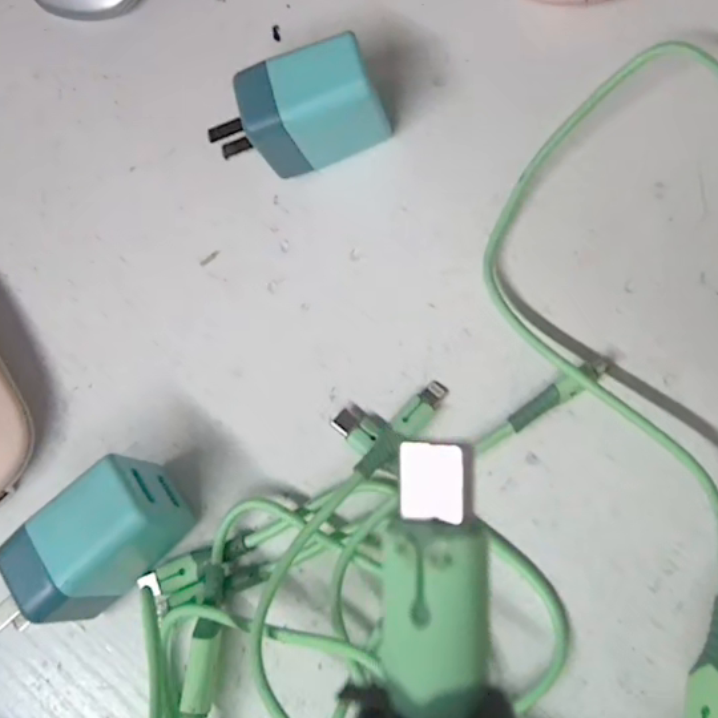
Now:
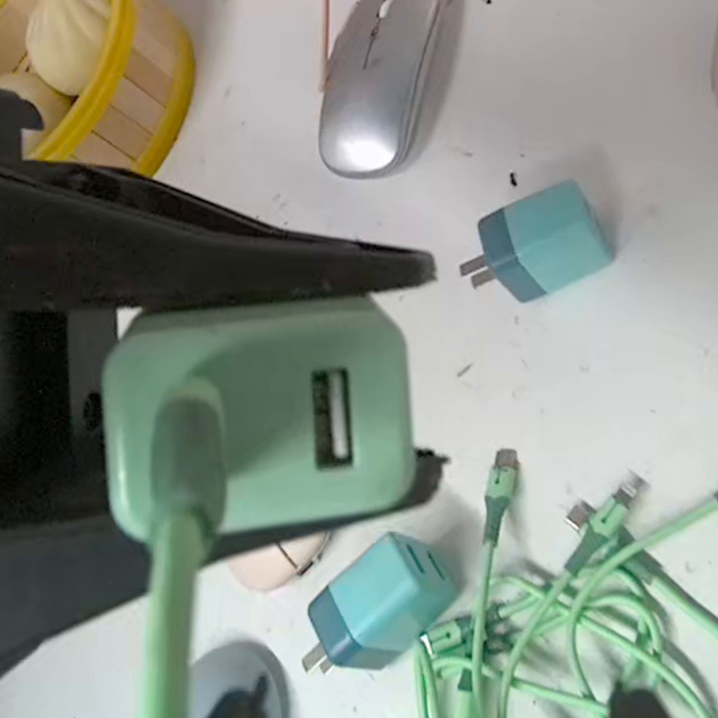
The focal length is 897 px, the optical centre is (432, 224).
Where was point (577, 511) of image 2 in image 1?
[342, 419]
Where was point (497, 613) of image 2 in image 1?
[243, 542]
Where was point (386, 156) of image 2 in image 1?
out of view
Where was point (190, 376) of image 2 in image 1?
moved
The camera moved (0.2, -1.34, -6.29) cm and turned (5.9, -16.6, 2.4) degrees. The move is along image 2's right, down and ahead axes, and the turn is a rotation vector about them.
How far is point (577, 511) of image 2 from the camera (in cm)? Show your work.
Same point in image 1: (342, 419)
Lens distortion: small, but non-square pixels can throw off triangulation
Estimated depth: about 35.3 cm
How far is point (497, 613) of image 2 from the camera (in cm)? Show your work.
Same point in image 1: (243, 542)
Lens distortion: small, but non-square pixels can throw off triangulation
Estimated depth: about 35.4 cm
